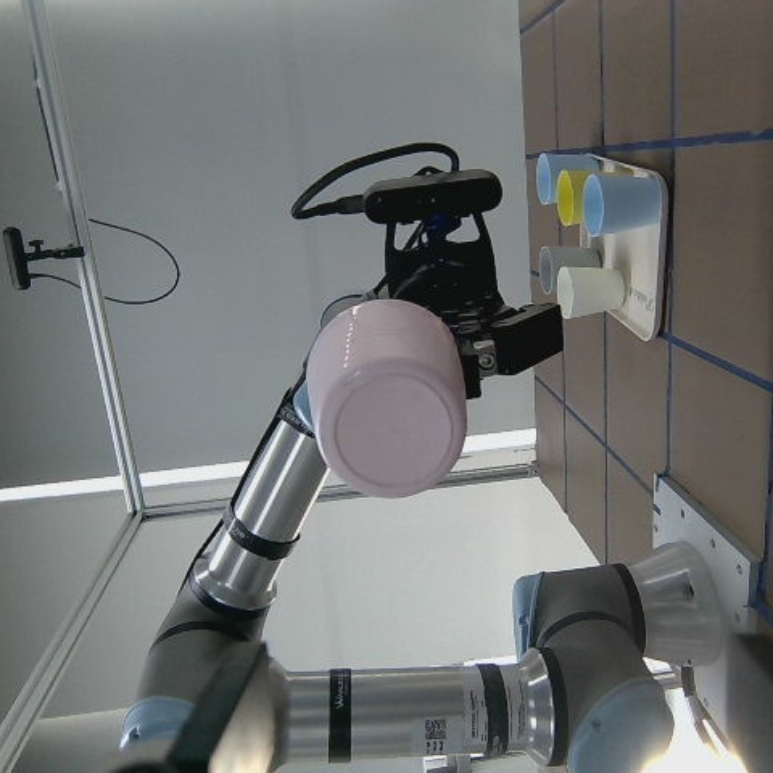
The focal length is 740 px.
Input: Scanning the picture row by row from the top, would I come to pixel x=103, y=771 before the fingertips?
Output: No.
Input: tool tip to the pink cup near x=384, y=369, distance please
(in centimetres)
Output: About 18.1cm from the pink cup near x=384, y=369.
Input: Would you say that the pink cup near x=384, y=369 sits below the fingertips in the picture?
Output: No.
